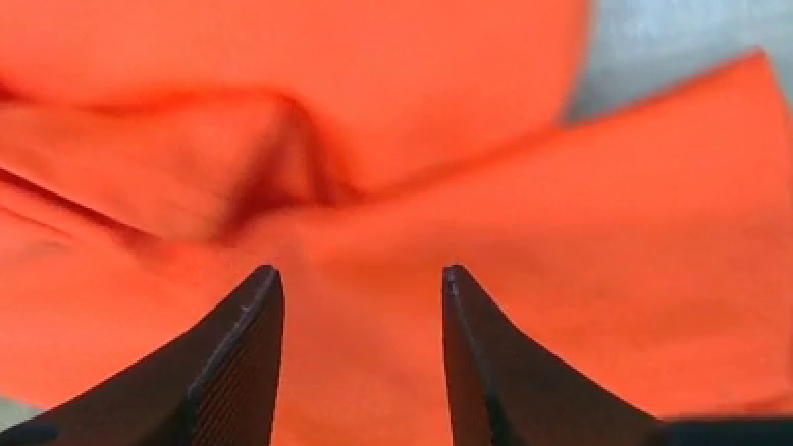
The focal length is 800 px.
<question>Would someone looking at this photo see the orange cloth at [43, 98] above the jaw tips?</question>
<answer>yes</answer>
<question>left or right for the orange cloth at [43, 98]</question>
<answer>left</answer>
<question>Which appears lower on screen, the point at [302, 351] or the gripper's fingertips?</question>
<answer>the point at [302, 351]</answer>
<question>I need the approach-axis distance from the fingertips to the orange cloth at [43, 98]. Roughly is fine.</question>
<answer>11 centimeters</answer>
